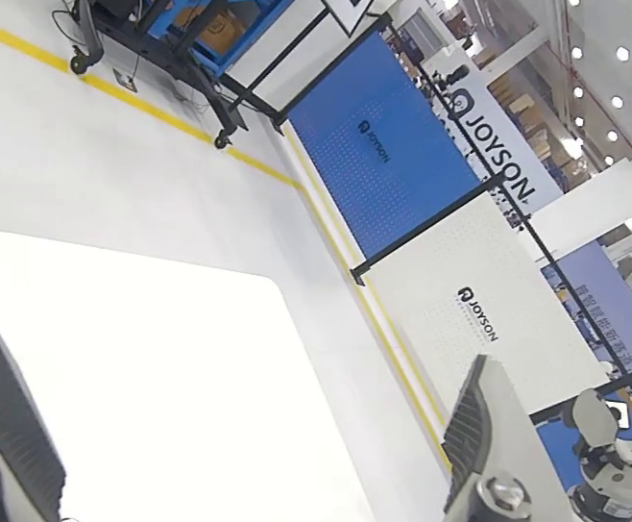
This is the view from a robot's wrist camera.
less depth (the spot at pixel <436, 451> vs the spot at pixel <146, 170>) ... The spot at pixel <146, 170>.
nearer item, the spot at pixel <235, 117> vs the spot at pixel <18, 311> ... The spot at pixel <18, 311>.
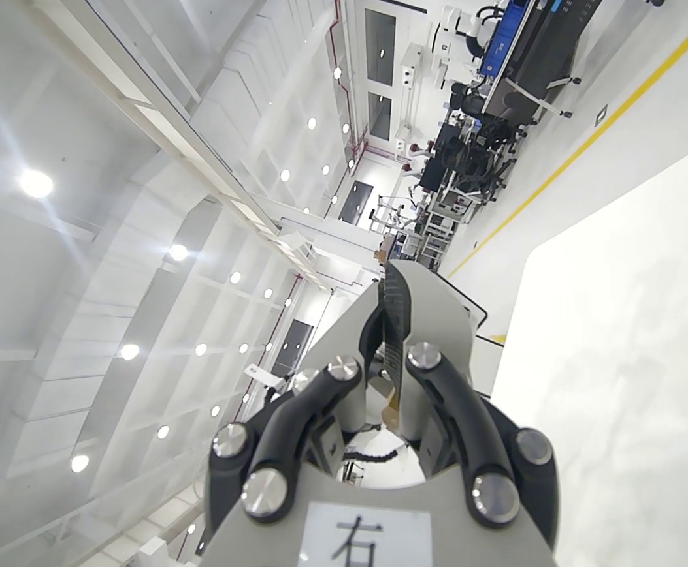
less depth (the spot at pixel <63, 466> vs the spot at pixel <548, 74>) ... The spot at pixel <548, 74>.
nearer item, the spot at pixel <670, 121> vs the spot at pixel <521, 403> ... The spot at pixel <521, 403>.
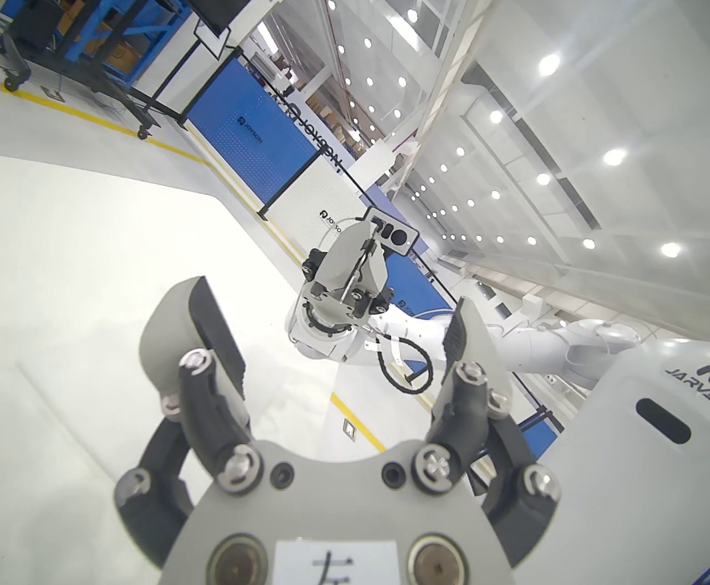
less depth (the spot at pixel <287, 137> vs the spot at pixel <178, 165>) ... The spot at pixel <178, 165>.
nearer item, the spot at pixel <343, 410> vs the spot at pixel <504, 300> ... The spot at pixel <343, 410>.
